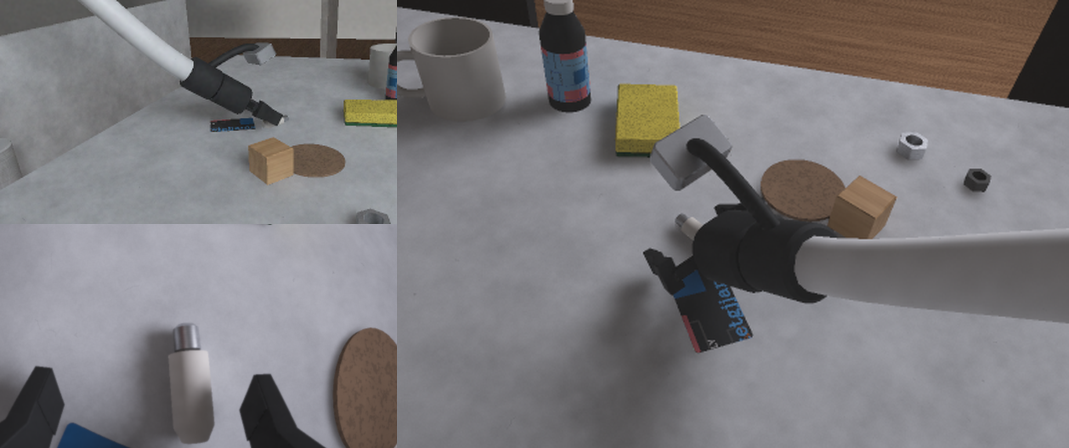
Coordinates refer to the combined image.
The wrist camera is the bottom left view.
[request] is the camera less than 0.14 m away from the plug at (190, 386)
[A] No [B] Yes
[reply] B
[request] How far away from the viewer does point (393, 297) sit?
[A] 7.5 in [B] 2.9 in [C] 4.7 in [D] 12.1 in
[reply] A
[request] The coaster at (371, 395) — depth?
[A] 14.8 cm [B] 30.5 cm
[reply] A
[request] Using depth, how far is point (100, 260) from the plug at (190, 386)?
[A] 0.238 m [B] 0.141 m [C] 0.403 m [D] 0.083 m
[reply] D
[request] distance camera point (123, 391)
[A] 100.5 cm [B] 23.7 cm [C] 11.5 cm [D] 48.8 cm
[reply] C
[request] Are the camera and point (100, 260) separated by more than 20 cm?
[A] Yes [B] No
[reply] B
